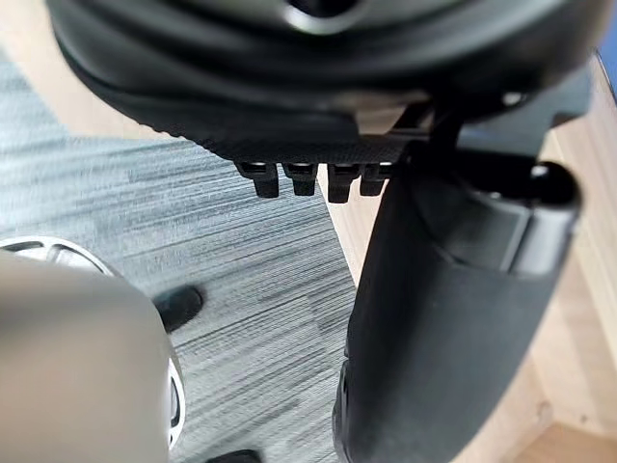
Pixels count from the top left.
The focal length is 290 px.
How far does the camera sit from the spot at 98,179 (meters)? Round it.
It's about 0.54m away.
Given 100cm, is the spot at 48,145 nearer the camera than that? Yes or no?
Yes
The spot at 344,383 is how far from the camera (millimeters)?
76mm or so.
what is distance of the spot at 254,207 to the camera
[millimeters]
Looks like 634mm.
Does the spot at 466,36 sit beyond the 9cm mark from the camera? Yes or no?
No
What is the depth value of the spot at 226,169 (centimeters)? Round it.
Depth: 63cm.
